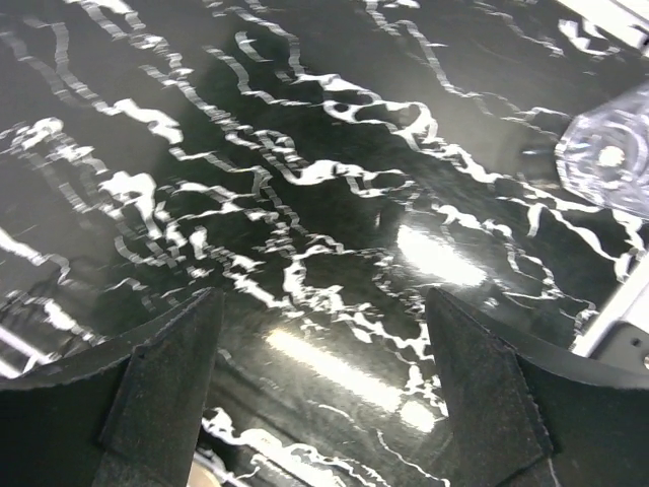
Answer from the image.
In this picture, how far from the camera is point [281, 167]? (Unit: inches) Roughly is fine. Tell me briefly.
11 in.
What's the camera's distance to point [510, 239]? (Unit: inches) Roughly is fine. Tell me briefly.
Estimated at 11 in.
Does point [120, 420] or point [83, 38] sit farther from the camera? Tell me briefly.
Point [83, 38], I'd say.
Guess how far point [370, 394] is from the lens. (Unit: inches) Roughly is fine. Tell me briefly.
12 in, roughly.
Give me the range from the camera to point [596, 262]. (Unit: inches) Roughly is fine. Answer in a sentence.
It's about 11 in away.
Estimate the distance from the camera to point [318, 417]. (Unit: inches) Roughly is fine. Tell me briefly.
13 in from the camera.
